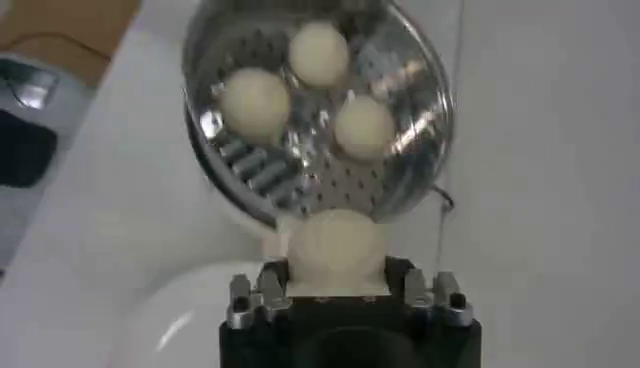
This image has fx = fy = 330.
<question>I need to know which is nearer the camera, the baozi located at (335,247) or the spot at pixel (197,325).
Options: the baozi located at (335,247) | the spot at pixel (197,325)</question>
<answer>the baozi located at (335,247)</answer>
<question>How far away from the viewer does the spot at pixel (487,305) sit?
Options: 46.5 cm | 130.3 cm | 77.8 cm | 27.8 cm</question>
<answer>46.5 cm</answer>
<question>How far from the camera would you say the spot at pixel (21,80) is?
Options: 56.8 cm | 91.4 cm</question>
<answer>91.4 cm</answer>
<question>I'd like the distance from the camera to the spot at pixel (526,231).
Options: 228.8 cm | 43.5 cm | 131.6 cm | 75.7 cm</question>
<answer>43.5 cm</answer>
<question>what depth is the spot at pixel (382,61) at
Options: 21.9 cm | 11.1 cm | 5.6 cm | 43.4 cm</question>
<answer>43.4 cm</answer>
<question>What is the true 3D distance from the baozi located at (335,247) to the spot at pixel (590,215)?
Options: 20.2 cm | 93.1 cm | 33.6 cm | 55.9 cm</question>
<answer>33.6 cm</answer>
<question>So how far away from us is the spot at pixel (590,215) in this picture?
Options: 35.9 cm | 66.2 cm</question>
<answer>35.9 cm</answer>
